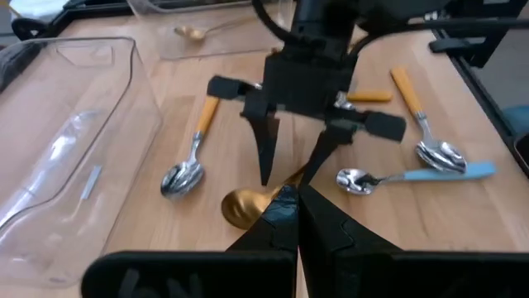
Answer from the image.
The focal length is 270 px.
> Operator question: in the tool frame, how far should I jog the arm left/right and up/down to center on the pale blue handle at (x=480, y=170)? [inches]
8.1 inches to the right / 2.1 inches down
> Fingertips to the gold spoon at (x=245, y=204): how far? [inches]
5.5 inches
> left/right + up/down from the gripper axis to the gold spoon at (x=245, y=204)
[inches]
1.2 inches to the left / 2.9 inches down
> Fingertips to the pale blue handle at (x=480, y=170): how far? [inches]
10.2 inches
